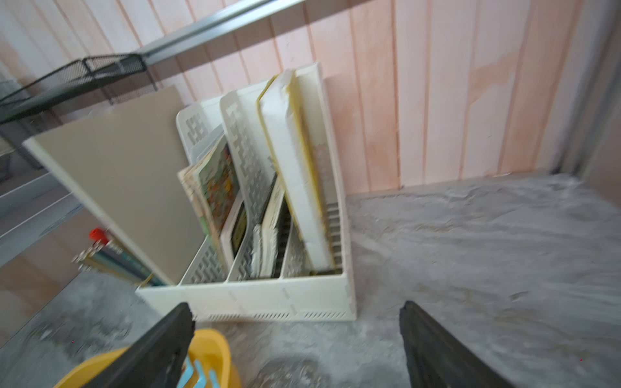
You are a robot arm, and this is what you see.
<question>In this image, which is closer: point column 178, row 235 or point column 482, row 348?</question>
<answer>point column 482, row 348</answer>
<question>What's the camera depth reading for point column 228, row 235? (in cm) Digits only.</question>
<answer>31.8</answer>
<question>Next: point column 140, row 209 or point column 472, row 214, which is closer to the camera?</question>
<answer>point column 140, row 209</answer>
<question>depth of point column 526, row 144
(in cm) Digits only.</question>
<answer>39.5</answer>
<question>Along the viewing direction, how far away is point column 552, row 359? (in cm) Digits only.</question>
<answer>22.2</answer>
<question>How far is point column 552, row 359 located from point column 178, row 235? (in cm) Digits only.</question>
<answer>48.2</answer>
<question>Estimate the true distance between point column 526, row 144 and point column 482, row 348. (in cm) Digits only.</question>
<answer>35.7</answer>
